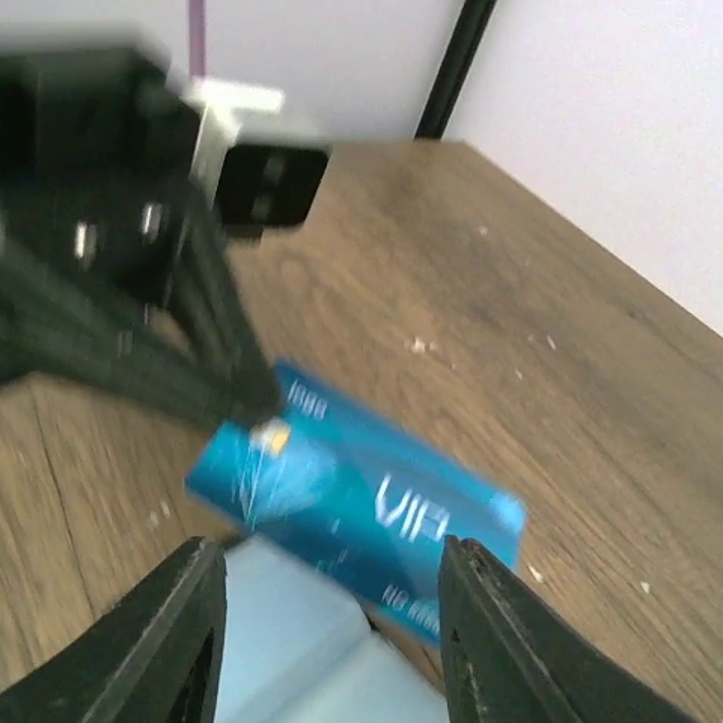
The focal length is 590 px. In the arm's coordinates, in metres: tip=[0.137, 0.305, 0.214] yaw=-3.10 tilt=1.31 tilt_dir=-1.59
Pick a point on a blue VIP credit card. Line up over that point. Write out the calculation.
Blue VIP credit card: pixel (359, 497)
Where the gripper would land: below the image
Offset right in the image ≈ 0.015 m
Offset up in the image ≈ 0.041 m
Image right, in the arm's axes = (cos(yaw), sin(yaw)) = (cos(-3.10), sin(-3.10)) = (-0.999, -0.042)
Image up, in the arm's axes = (-sin(yaw), cos(yaw)) = (0.042, -0.999)
Move = offset right · image right + offset up · image up = 0.015 · (-0.999, -0.042) + 0.041 · (0.042, -0.999) = (-0.013, -0.042) m
Target = tip + move = (0.137, 0.305) + (-0.013, -0.042) = (0.124, 0.263) m
Length of the move = √((-0.013)² + (-0.042)²) = 0.044 m
Already lined up (within 0.02 m)? 0.044 ≥ 0.02, so no
